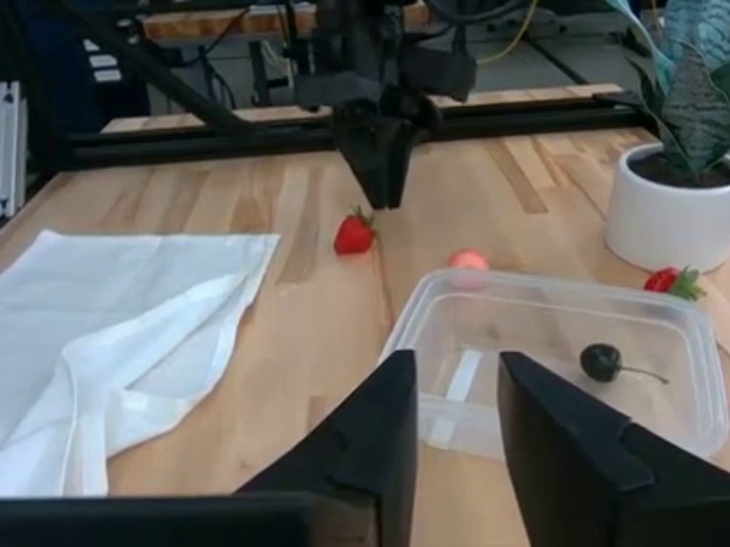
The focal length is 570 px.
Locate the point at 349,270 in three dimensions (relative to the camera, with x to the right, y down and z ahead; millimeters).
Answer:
(-12, -2, 480)

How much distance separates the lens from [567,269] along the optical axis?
1.491ft

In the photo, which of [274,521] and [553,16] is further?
[553,16]

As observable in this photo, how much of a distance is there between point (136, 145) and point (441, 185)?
0.384 m

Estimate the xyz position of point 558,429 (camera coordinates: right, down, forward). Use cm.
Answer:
(2.6, 2.1, 7.4)

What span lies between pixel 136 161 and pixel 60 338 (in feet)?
1.116

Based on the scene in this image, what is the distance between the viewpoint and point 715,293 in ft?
1.343

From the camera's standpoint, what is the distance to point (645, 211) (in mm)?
423

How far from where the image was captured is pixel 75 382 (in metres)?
0.363

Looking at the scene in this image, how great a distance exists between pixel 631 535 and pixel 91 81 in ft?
5.990

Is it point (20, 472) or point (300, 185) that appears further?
point (300, 185)

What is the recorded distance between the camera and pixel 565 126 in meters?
0.706

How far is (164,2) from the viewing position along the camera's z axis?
170.1cm

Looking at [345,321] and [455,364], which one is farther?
[345,321]

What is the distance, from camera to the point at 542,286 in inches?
13.94

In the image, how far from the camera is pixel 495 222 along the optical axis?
20.80 inches

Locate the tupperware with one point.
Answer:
[561,359]

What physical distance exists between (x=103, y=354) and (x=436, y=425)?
0.731 feet
